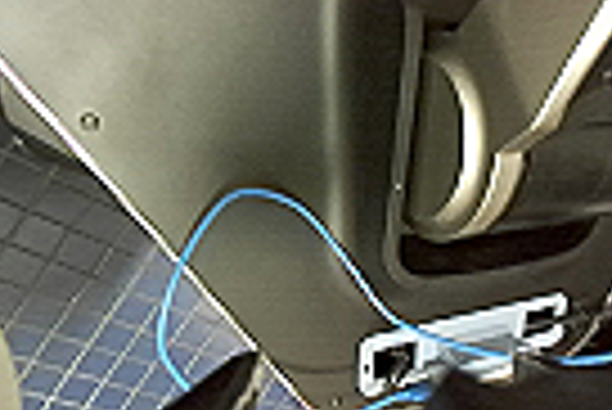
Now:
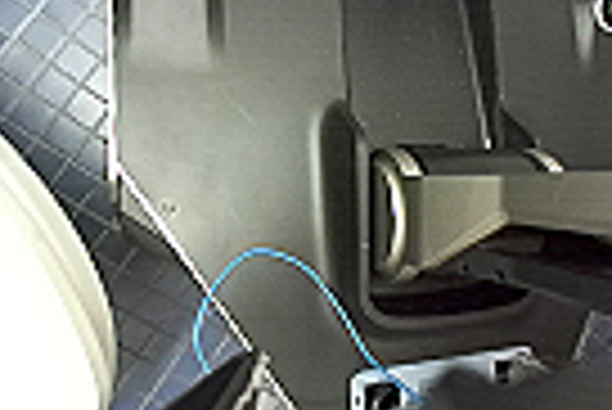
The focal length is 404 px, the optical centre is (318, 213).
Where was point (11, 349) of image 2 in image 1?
out of view
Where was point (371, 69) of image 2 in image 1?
out of view
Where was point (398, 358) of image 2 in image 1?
[418, 317]
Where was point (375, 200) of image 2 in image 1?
[421, 120]
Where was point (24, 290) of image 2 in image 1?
out of view
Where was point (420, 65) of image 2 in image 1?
out of view
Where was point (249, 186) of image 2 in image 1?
[224, 87]
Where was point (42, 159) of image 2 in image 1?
out of view
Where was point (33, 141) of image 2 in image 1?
out of view
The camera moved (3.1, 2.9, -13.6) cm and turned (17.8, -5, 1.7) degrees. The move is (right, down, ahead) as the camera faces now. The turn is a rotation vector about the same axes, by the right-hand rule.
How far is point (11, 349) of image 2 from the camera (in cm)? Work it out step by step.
Same point in image 1: out of view, so can't triangulate
Estimated depth ≈ 23.9 cm
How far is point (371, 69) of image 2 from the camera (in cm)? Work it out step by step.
Same point in image 1: out of view, so can't triangulate
Estimated depth ≈ 46.6 cm
